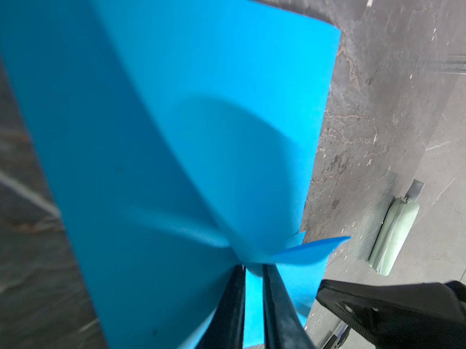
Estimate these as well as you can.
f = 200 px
Query: What's the lateral misalignment of the pale green pouch relative to the jaws, in millimeters?
Result: Right by 298 mm
Query: fingertips to the pale green pouch, forward component along the tool axis only, in millimeters?
Result: Approx. 239 mm
